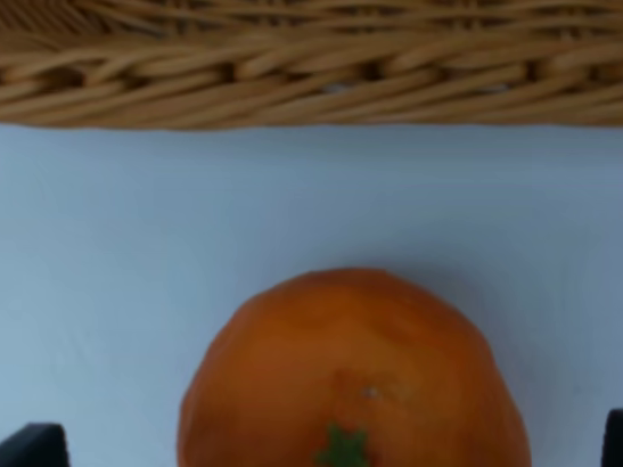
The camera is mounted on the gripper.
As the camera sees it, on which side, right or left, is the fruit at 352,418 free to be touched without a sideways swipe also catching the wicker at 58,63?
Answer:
Right.
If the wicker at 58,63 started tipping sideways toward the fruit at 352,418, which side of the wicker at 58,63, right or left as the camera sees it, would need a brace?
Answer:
Right.
